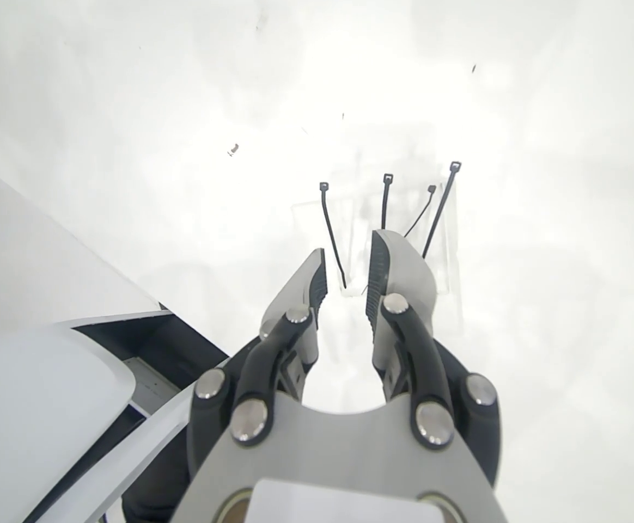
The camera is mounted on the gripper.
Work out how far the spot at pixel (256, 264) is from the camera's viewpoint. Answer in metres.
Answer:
0.225 metres
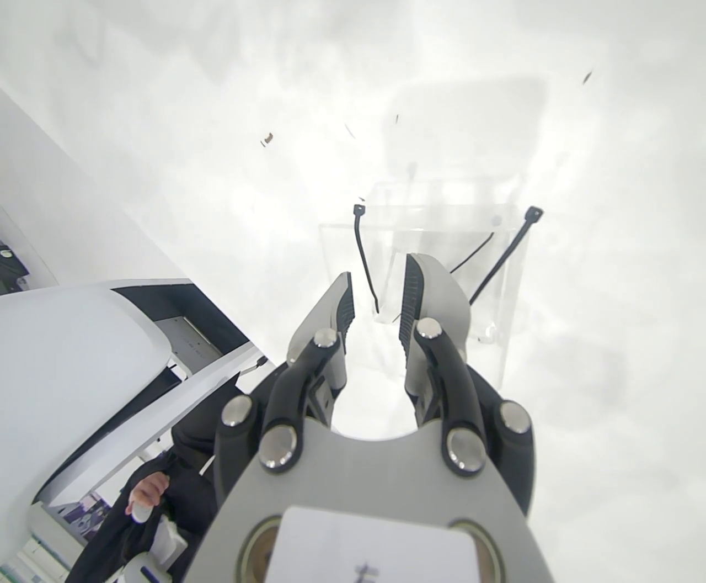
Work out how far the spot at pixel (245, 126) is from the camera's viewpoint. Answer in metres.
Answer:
0.163 metres
